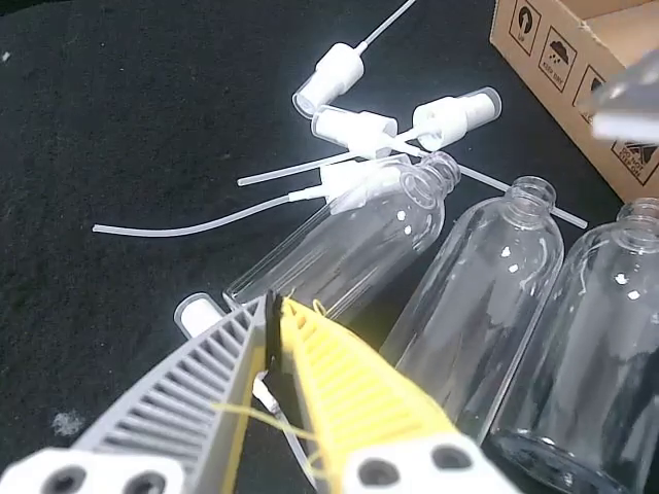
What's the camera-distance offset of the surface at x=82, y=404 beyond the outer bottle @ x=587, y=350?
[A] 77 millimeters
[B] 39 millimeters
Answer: B
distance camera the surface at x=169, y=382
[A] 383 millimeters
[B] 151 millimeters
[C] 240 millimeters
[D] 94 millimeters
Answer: D
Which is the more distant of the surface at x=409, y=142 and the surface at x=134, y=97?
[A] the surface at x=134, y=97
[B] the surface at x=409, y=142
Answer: A
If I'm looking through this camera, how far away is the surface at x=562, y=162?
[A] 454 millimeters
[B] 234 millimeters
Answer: B
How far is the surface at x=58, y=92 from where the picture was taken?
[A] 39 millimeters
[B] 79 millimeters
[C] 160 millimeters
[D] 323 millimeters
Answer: D
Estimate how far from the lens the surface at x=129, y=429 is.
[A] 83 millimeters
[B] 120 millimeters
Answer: A
